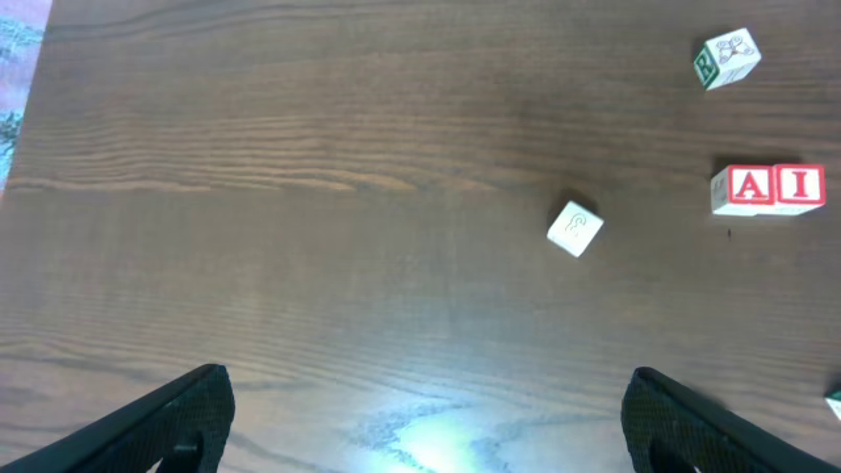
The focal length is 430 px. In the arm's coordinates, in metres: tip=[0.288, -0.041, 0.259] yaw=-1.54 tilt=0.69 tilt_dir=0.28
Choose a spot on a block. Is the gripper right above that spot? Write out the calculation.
Block: pixel (728, 58)
Where the gripper would land: (485, 345)
Error right in the image ≈ 0.193 m
Error up in the image ≈ 0.219 m
Image right, in the arm's axes = (cos(yaw), sin(yaw)) = (cos(-1.54), sin(-1.54)) = (0.031, -1.000)
Image up, in the arm's axes = (-sin(yaw), cos(yaw)) = (1.000, 0.031)
Move = error right × image right + error up × image up = 0.193 × (0.031, -1.000) + 0.219 × (1.000, 0.031) = (0.225, -0.186) m
New position = tip + move = (0.288, -0.041) + (0.225, -0.186) = (0.513, -0.227) m
Length of the move = √(0.225² + (-0.186)²) = 0.292 m
Lined up (within 0.02 m)? 0.292 ≥ 0.02, so no
